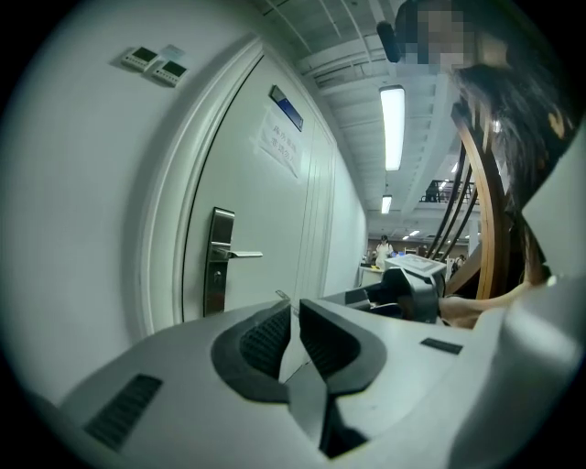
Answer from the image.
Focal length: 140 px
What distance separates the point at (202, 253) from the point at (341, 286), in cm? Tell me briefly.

The Euclidean distance from the point at (202, 253) to the point at (341, 286) measures 176.2 cm.

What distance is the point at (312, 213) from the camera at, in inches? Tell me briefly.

The point at (312, 213) lies at roughly 34.2 in from the camera.

